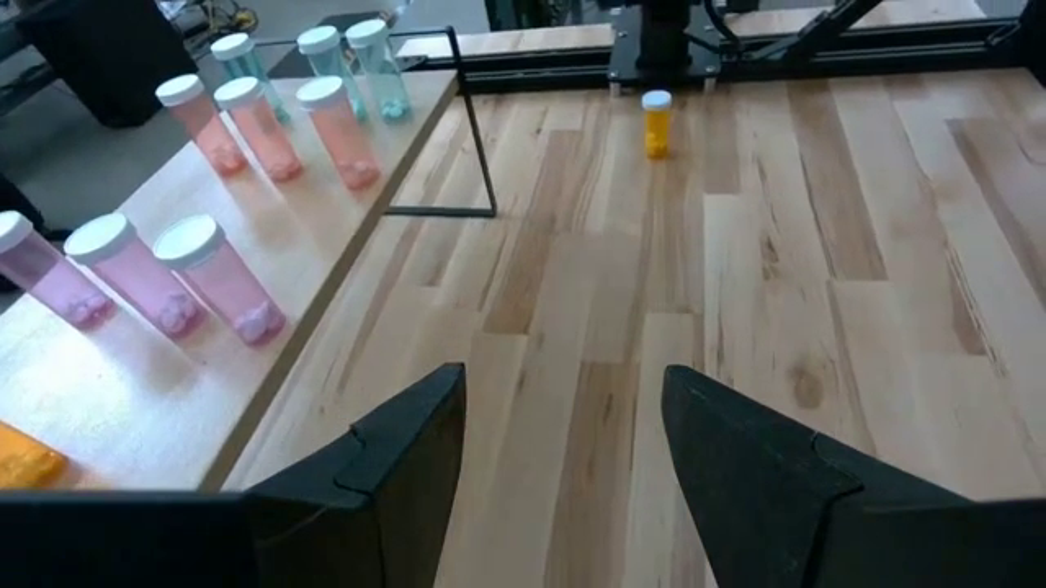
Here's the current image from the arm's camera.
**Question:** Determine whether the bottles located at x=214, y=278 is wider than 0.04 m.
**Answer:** nope

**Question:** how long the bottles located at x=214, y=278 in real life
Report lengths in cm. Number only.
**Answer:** 6.3

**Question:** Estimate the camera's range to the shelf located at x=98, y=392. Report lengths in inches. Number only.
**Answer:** 9.5

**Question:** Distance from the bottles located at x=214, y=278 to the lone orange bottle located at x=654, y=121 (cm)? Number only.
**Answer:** 41.6

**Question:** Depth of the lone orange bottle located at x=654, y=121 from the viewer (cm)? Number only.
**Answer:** 50.7

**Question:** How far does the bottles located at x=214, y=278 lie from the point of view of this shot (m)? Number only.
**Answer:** 0.218

